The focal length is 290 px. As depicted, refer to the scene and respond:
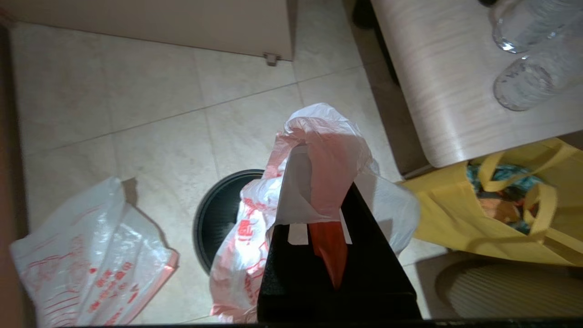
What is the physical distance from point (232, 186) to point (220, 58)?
456 millimetres

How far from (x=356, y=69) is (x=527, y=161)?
484mm

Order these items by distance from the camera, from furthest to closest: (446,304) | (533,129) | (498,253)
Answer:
(446,304)
(498,253)
(533,129)

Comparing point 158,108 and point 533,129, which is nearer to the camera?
point 533,129

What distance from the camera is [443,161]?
46.8cm

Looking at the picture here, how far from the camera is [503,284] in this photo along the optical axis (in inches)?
23.36

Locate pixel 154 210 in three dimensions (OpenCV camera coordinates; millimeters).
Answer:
(-409, 136, 878)

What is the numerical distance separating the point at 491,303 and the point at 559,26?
19.57 inches

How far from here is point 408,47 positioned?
0.461 m

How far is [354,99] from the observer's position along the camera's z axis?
863 mm

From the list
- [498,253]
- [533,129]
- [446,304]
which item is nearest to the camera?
[533,129]

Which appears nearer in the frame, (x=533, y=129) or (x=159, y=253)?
(x=533, y=129)

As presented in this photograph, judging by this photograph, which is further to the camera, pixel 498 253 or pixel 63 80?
pixel 63 80

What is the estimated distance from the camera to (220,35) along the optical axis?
79.4 centimetres

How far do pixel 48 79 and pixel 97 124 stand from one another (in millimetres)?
223

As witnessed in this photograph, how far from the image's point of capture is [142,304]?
821 mm

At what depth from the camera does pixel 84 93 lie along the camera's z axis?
2.998 feet

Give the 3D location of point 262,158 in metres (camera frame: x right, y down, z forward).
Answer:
(-0.086, -0.018, 0.870)

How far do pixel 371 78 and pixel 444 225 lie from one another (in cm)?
45.6

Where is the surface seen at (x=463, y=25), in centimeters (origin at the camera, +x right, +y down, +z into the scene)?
(26.4, -21.3, 44.6)

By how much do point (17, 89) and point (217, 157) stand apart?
26.93 inches

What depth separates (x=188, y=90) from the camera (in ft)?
2.935

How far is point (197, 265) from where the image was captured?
860mm
